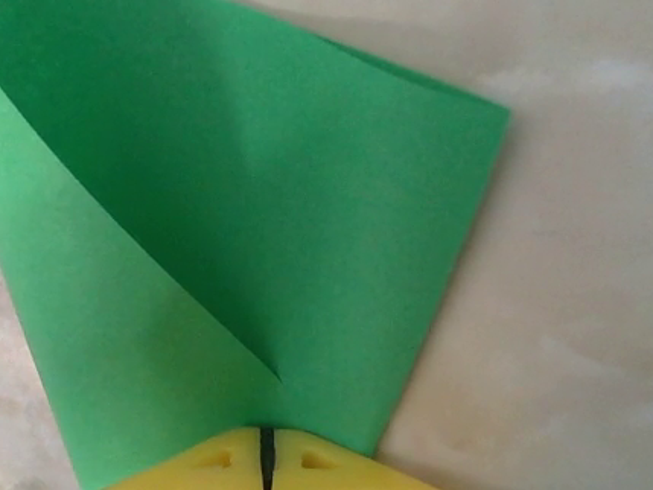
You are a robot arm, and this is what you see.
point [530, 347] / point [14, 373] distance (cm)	12.4
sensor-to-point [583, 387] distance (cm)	6.6
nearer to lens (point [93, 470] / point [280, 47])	point [280, 47]
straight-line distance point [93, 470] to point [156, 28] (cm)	7.9
